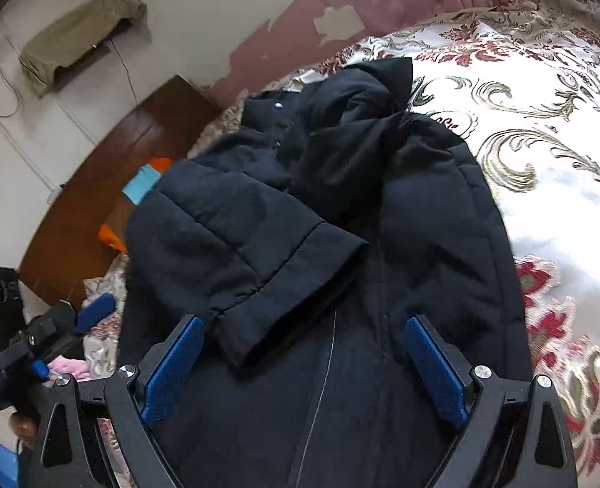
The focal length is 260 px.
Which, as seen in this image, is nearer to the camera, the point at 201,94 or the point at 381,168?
the point at 381,168

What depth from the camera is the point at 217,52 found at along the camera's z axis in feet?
3.494

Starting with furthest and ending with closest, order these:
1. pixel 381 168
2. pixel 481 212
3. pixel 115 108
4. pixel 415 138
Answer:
pixel 115 108 > pixel 381 168 > pixel 415 138 > pixel 481 212

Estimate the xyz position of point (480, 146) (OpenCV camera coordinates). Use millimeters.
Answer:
(118, -64, 128)

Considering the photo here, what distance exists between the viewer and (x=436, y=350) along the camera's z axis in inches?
3.17

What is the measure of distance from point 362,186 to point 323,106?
0.347ft

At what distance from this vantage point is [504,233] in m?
0.091

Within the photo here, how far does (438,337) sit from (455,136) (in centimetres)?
11.8

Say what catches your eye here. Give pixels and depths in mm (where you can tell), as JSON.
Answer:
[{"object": "brown wooden headboard", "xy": [104, 180], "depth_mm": 953}, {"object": "large dark navy padded coat", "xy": [342, 222]}, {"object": "floral cover", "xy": [550, 165]}]

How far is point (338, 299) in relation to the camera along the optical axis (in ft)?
0.498

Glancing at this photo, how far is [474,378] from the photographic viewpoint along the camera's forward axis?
0.061 metres

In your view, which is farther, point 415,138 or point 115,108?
point 115,108

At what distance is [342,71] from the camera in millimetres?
234

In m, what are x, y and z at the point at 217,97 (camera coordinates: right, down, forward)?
(-0.516, -0.915, 1.357)

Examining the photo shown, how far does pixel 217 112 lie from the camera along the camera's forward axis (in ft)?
4.541

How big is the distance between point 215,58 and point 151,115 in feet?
1.550

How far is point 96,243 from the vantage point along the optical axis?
3.033 ft

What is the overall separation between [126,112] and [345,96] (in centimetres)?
143.9
